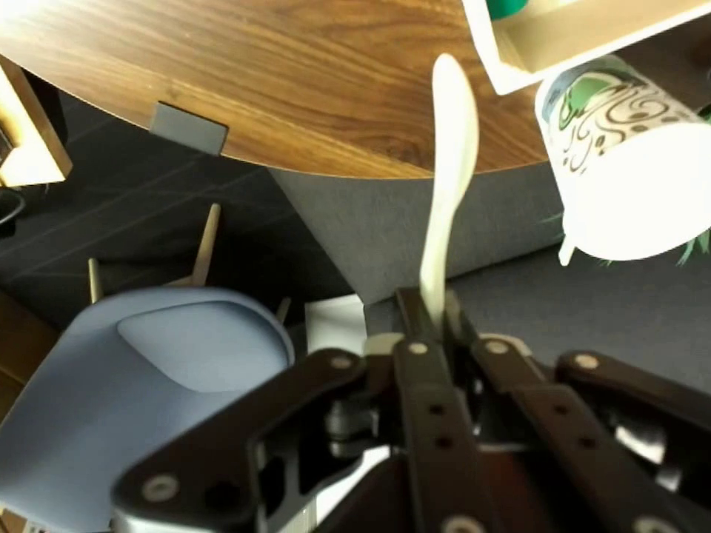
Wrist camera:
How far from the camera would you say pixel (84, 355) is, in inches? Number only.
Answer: 63.1
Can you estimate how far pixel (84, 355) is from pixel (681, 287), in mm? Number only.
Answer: 1581
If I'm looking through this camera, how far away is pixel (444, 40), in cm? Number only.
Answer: 34.4
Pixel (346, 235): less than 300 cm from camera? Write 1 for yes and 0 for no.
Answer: 1
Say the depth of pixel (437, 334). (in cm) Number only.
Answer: 15.4
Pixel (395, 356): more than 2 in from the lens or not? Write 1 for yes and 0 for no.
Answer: 1
